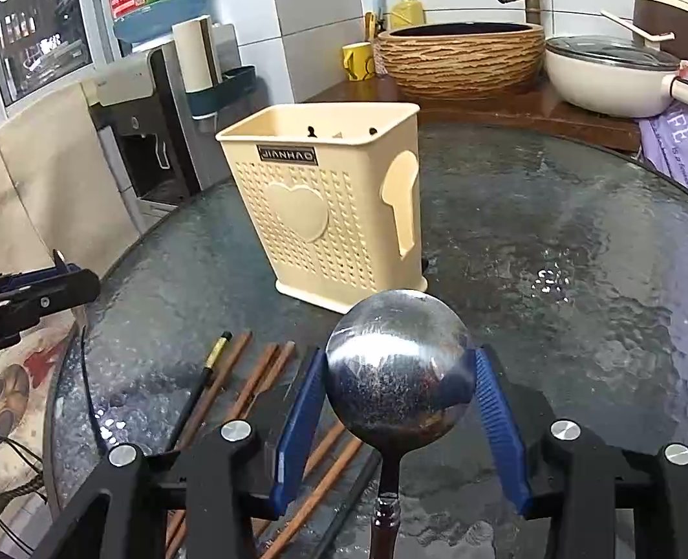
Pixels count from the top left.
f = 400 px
Q: how far away is the spot at [472, 528] from the camera in this shot
(Unit: mm) Return JSON.
A: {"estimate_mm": 181}
Q: Range to the spot at [373, 24] (mm)? Return JSON.
A: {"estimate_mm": 1012}
Q: Depth ordering question: the spot at [359, 150] in front of the spot at [204, 84] relative to the camera? Return JSON.
A: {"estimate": true}
Q: depth check: the spot at [355, 471] vs the spot at [83, 123], which is farther
Return JSON.
A: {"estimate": "spot at [83, 123]"}
